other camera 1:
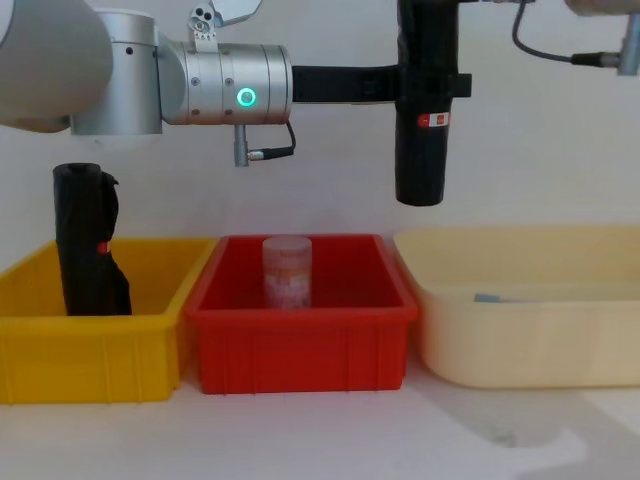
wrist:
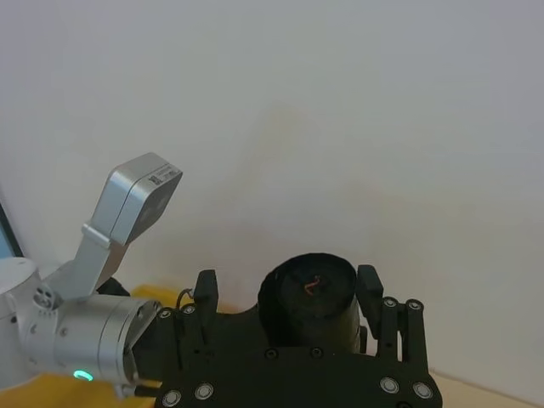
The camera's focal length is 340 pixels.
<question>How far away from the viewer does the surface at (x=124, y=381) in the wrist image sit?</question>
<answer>Approximately 22.1 cm.</answer>
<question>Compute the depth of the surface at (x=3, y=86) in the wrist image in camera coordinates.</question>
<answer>Maybe 58.4 cm.</answer>
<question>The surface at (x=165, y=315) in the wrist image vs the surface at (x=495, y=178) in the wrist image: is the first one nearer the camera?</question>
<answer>yes</answer>
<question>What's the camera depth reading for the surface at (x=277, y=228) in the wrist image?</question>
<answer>Roughly 40.8 cm.</answer>
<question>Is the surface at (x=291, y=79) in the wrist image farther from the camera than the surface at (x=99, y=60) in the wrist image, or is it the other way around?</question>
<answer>the surface at (x=99, y=60) in the wrist image</answer>
